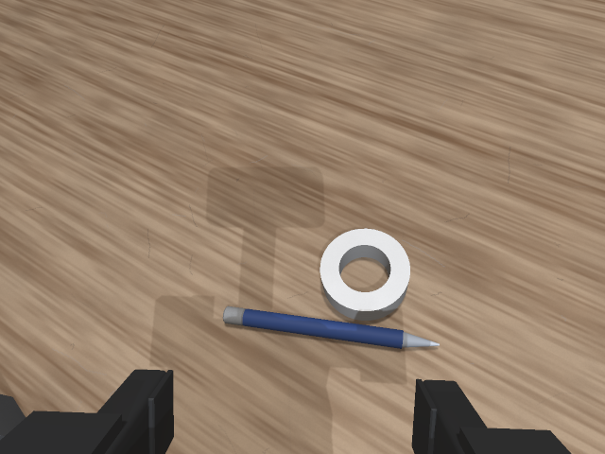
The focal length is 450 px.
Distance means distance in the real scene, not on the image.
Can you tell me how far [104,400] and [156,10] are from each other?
0.38 meters

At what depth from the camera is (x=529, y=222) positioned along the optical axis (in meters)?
0.30

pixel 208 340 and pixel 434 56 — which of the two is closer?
pixel 208 340

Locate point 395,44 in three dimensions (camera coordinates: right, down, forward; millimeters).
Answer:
(82, -160, 398)

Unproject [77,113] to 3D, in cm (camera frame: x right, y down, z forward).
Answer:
(-20.2, -10.1, 40.3)

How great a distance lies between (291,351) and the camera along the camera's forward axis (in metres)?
0.28

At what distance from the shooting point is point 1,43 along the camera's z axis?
46.6cm

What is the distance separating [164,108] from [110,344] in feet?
0.68

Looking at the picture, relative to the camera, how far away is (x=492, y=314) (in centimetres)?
27.6

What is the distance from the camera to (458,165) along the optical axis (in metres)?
0.33

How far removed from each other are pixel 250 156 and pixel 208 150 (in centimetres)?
3.6

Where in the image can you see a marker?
(323, 328)

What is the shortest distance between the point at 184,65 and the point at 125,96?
0.06 m

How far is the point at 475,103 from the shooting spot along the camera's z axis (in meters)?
0.36

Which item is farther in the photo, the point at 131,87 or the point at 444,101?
the point at 131,87

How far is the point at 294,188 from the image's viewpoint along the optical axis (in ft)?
1.11

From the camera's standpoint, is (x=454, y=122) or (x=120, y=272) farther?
(x=454, y=122)

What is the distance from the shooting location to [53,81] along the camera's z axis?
0.43m
